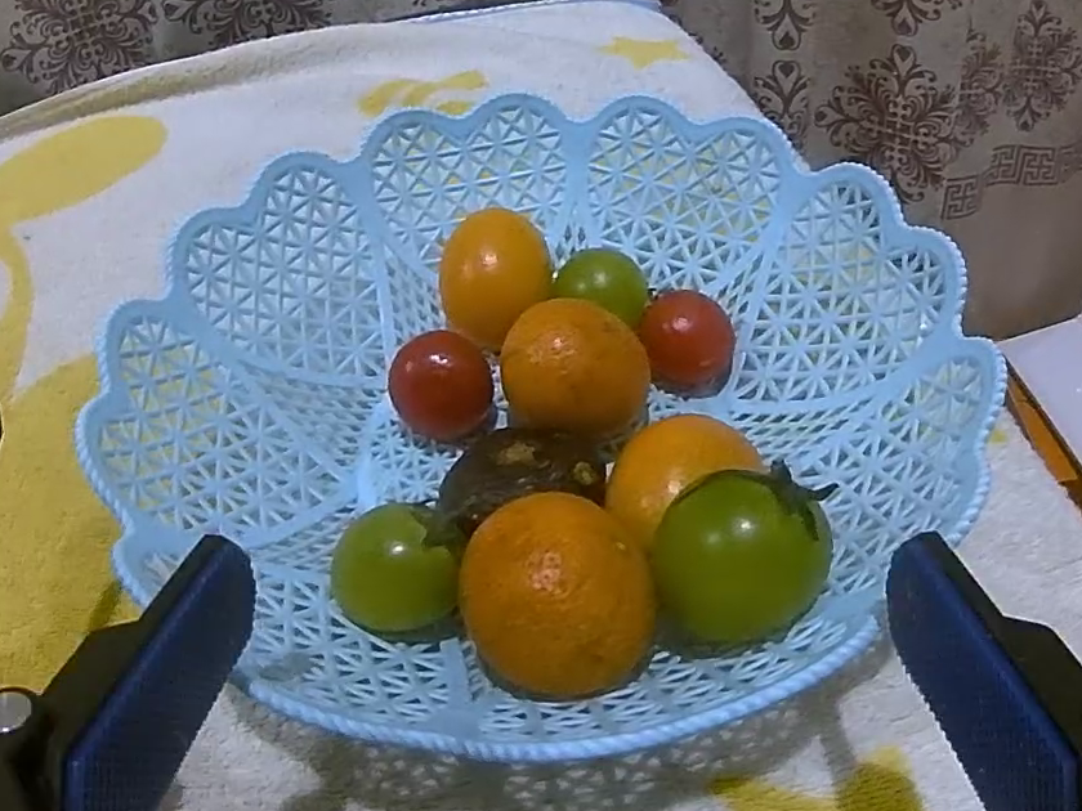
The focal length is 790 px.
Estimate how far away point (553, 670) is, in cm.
12.9
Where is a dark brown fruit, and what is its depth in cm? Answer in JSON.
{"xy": [523, 470], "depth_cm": 17.5}
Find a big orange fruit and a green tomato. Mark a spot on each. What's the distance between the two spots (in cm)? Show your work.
Big orange fruit: pixel (558, 592), depth ≈ 13.0 cm
Green tomato: pixel (738, 554), depth ≈ 13.1 cm
Difference across the image ≈ 3.2 cm
Depth difference = 13.1 − 13.0 = 0.1 cm
Straight-line distance = √(difference across the image² + depth difference²) = √(3.2² + 0.1²) = 3.2 cm
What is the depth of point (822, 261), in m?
0.224
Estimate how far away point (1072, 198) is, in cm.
79.4
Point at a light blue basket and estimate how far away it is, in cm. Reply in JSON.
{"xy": [264, 303], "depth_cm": 22.2}
